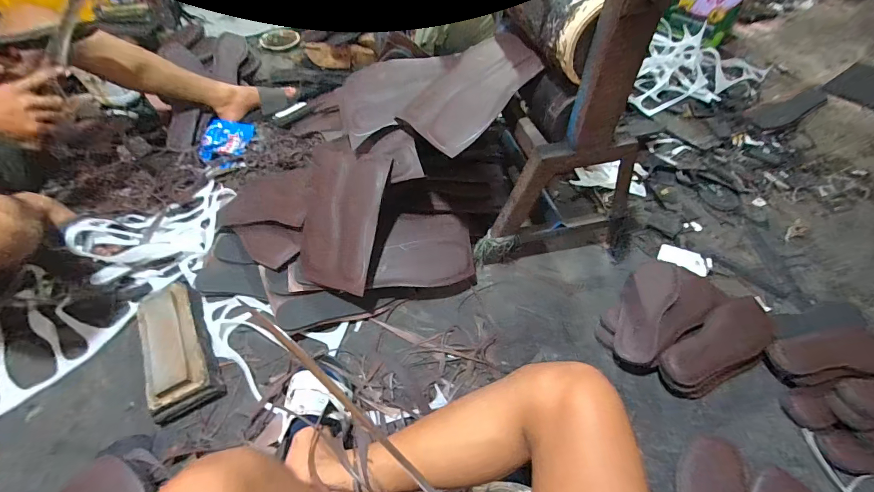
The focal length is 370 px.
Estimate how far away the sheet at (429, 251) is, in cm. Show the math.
Edges: (374, 270), (475, 270)
Actual size ≈ 20.5 cm
Size in pixels = 475 - 374 = 101 px
Distance = focal length × actual size / size in pixels = 370 × 20.5 / 101 = 75.1 cm
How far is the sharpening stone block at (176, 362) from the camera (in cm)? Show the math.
Edges: (154, 293), (189, 412)
Actual size ≈ 22.3 cm
Size in pixels = √((189 - 154)² + (412 - 293)²) = 124 px
Distance = focal length × actual size / size in pixels = 370 × 22.3 / 124 = 66.5 cm
